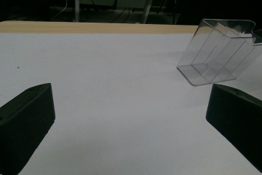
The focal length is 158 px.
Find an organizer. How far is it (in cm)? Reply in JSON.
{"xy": [220, 54], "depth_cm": 24.2}
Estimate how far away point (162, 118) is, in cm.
22.6
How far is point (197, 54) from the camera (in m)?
0.27
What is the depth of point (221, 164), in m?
0.19
